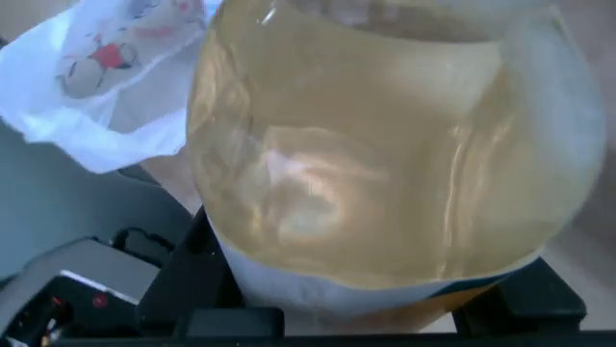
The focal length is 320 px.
Find the depth of the spot at pixel (68, 25). Give it in millimetres. Roughly is fine. Just the number.
Answer:
342
Give the depth of the spot at pixel (54, 87) relative to the camera. Give it in millimetres. Roughly is fine. Just the number.
Answer:
360
For the log: distance between the spot at pixel (68, 25) and the spot at pixel (49, 66)? Give it in millimetres. Roughly is fine. Just the number.
Answer:
52
Estimate the camera's range to the spot at pixel (182, 184). Give it in millimetres. Roughly is fine. Just the number.
Answer:
404
Looking at this photo, what's the depth of the spot at pixel (49, 66)? Give it in millimetres. Roughly is fine. Just the number.
Answer:
349
Please report the distance between the lens and the spot at pixel (30, 62). Give it in millimetres. Roughly is fine. Just the number.
Answer:
336
In this picture, how far from the camera is the spot at pixel (75, 91)? Give it in millimetres. Roughly is fine. Just the number.
Answer:
373
Range to the spot at pixel (18, 81)? Give it in millimetres. Roughly is fine. Just the number.
Answer:
339
